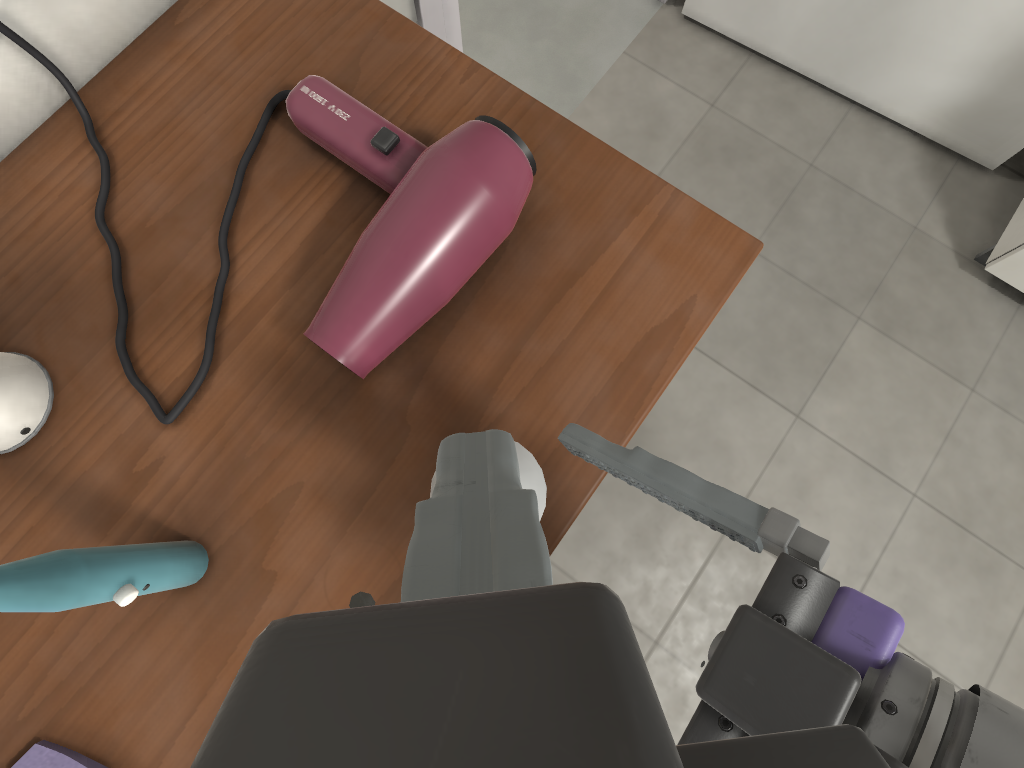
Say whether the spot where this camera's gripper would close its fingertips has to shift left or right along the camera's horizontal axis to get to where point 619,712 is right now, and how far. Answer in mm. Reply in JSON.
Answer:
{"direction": "right", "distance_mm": 17}

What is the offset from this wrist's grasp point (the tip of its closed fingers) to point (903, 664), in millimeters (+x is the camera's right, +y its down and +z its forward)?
(129, 63, 3)

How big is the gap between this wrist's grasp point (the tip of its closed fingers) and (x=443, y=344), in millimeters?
248

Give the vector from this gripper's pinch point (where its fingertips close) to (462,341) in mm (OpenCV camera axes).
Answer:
(-26, -53, 240)

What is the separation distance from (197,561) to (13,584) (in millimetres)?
130

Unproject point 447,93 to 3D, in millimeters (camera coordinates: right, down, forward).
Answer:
(-52, -236, 456)

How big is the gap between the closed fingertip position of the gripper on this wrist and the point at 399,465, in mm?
231

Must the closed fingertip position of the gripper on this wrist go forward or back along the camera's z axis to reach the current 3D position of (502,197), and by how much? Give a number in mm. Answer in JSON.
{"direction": "forward", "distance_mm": 195}

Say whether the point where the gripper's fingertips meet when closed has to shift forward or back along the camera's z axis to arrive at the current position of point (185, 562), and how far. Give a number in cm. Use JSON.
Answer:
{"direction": "forward", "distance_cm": 17.5}

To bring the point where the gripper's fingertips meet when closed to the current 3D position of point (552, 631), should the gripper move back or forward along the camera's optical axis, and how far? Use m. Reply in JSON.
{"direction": "back", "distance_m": 0.124}

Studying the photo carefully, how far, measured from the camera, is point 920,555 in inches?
48.14

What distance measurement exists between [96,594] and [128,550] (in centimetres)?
3.2

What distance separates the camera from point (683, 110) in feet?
4.87

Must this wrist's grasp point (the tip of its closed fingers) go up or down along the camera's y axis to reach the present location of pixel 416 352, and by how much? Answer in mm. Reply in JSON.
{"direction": "up", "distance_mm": 45}

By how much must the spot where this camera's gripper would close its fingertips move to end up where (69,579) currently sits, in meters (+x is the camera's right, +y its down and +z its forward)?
(-0.190, 0.066, 0.086)

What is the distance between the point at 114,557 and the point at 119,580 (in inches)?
0.47

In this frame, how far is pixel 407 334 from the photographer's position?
371mm

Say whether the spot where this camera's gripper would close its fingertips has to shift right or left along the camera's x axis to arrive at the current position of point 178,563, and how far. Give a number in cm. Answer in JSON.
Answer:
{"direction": "left", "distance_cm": 18.9}

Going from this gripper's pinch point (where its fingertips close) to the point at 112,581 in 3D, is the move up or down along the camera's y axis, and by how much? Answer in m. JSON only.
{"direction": "down", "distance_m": 0.076}

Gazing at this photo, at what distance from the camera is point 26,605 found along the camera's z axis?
0.778 feet
